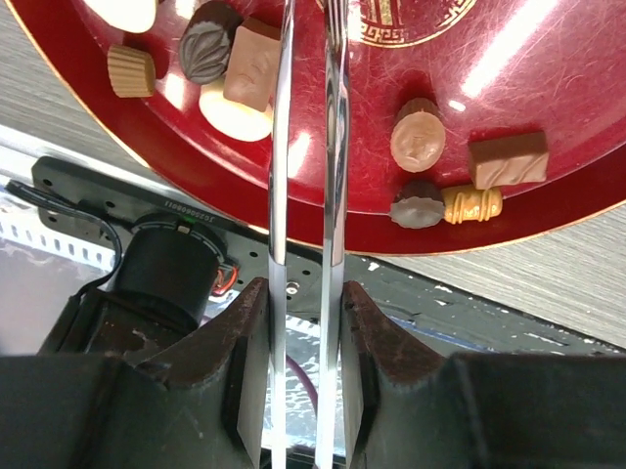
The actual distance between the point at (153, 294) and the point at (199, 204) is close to 71 mm.
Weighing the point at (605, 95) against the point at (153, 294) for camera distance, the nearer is the point at (605, 95).
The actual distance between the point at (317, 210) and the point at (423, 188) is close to 67 mm.
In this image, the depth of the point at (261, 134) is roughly 215 mm.
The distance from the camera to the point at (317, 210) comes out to 262 mm.
